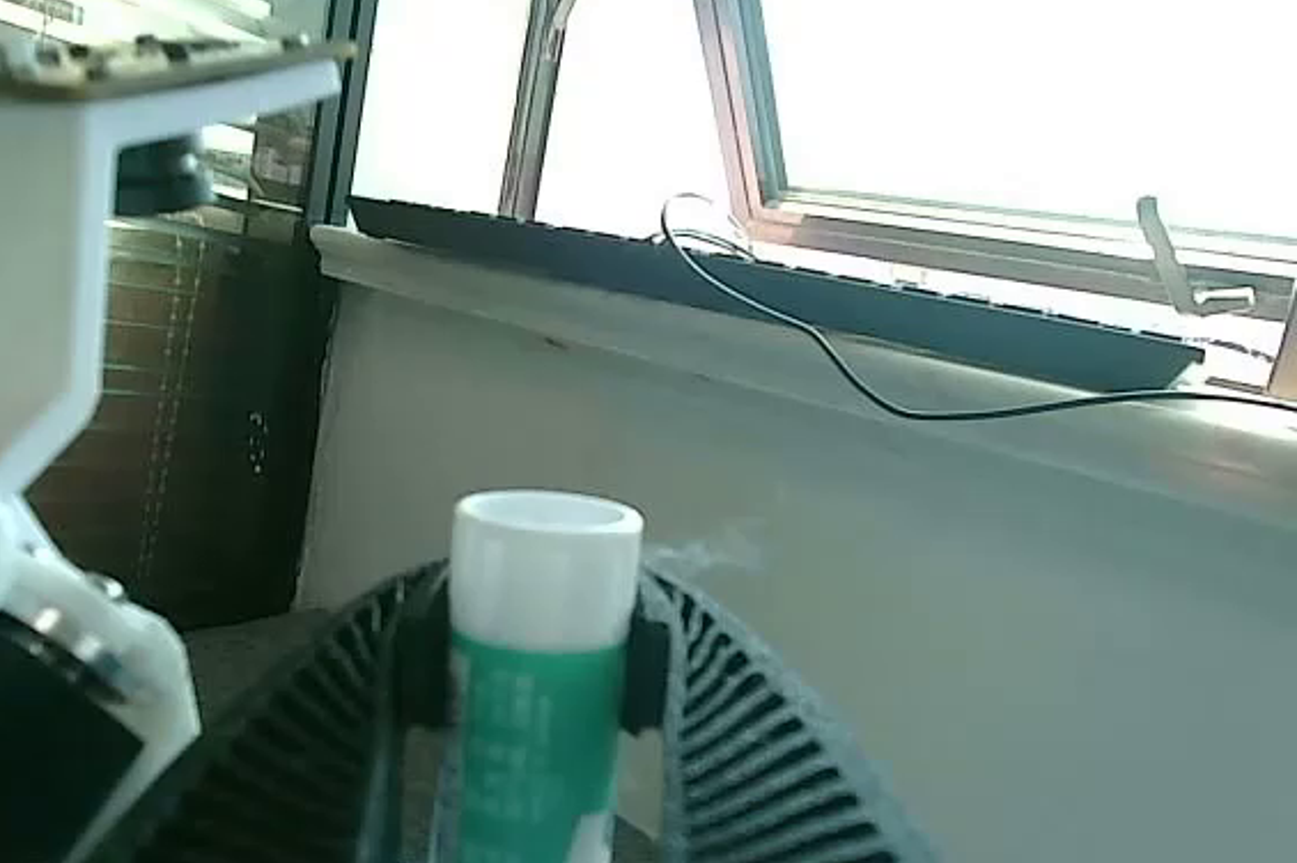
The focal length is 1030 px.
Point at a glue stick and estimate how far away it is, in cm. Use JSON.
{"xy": [526, 809], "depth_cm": 11.5}
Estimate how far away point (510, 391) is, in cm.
58.9
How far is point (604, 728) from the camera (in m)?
0.118
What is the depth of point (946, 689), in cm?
42.4
